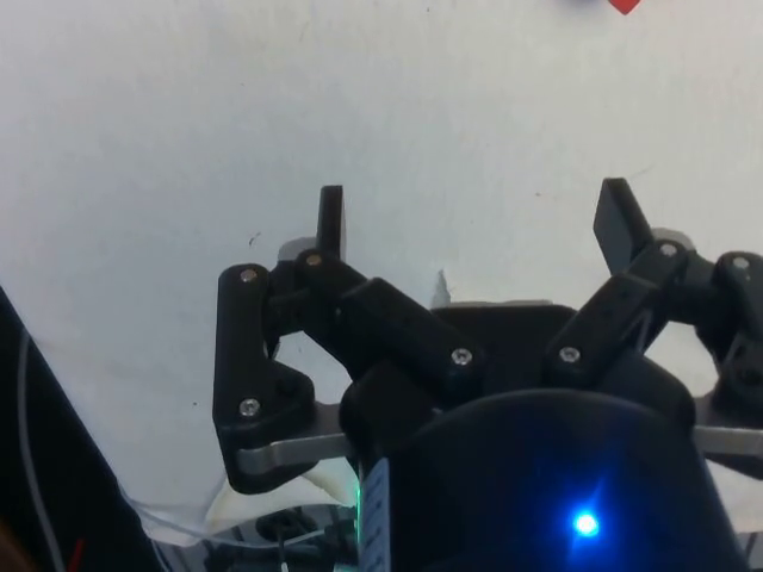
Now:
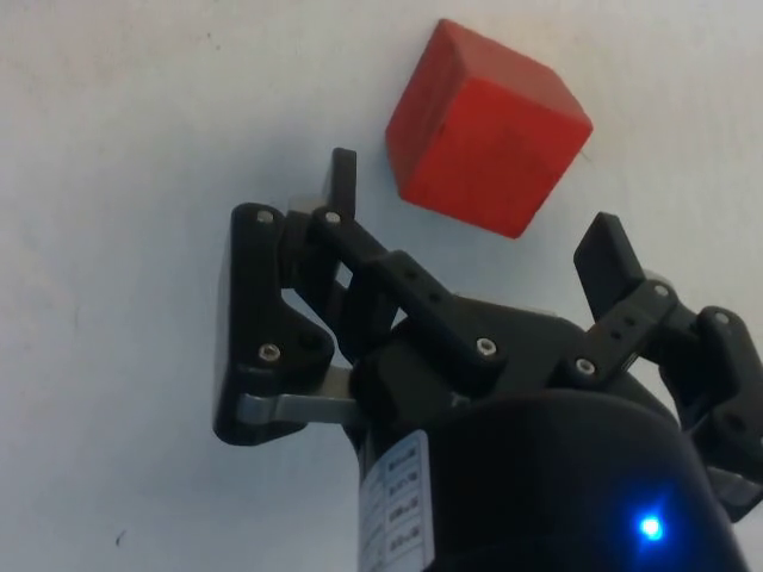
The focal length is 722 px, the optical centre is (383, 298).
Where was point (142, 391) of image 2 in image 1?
[320, 107]
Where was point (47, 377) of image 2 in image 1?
[263, 76]
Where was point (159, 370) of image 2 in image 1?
[338, 92]
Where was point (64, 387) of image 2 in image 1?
[271, 89]
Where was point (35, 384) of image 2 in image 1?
[253, 80]
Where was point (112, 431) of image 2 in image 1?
[286, 138]
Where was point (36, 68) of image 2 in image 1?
out of view
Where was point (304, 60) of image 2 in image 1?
out of view
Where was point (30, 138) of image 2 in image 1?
out of view
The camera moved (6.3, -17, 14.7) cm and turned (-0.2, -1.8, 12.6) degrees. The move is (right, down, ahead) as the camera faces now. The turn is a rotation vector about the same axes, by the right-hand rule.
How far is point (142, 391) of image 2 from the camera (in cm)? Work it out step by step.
In image 1: (320, 107)
Lens distortion: small
With the camera's turn undone = (320, 107) rotated by (0.2, 1.8, -12.6) degrees = (302, 121)
Disparity in y = 121 - 391 = -270 px
Pixels from centre = 121 - 298 = -177 px
Depth = (focal length * move down - pixels from centre * move ahead) / disparity = (722 * (-17) - (-177) * 14.7) / (-270) = (-12274 - (-2601.9)) / (-270) = -9672.1 / (-270) = 35.8 cm
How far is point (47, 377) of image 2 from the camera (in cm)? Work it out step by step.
In image 1: (263, 76)
Lens distortion: small
With the camera's turn undone = (263, 76) rotated by (0.2, 1.8, -12.6) degrees = (240, 103)
Disparity in y = 103 - 377 = -274 px
Pixels from centre = 103 - 298 = -195 px
Depth = (focal length * move down - pixels from centre * move ahead) / disparity = (722 * (-17) - (-195) * 14.7) / (-274) = (-12274 - (-2866.5)) / (-274) = -9407.5 / (-274) = 34.3 cm
